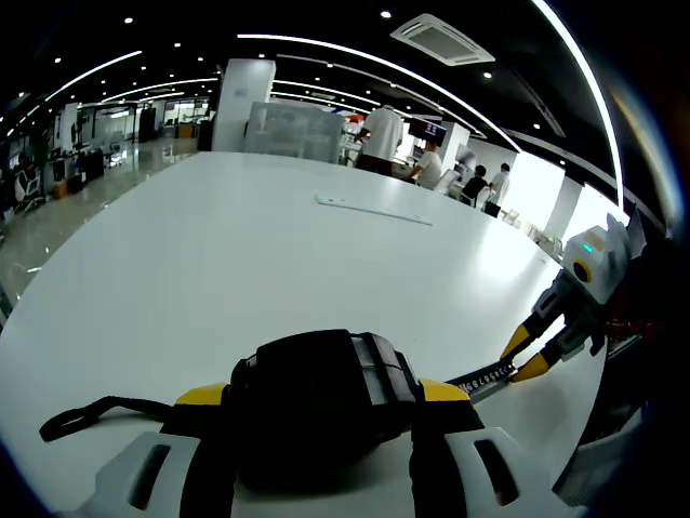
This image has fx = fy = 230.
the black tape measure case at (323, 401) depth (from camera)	6 centimetres
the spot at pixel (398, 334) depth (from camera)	21 centimetres
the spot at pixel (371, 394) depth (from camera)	6 centimetres
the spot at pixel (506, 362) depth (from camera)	19 centimetres
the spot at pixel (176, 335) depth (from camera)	13 centimetres
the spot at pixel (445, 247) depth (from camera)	45 centimetres
